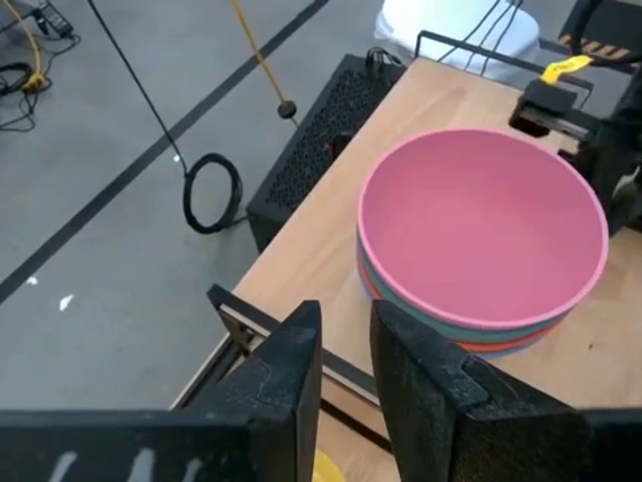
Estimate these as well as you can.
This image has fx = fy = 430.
| distance camera to the spot at <166, 255> | 1.58 m |
| distance camera to the spot at <191, 36> | 2.27 m |
| distance camera to the spot at <451, 142> | 0.31 m |
| distance camera to the spot at <480, 220> | 0.32 m |
| distance camera to the spot at <38, 170> | 1.82 m |
| distance camera to the spot at <170, 387> | 1.33 m |
| distance camera to the spot at <122, 449> | 0.03 m |
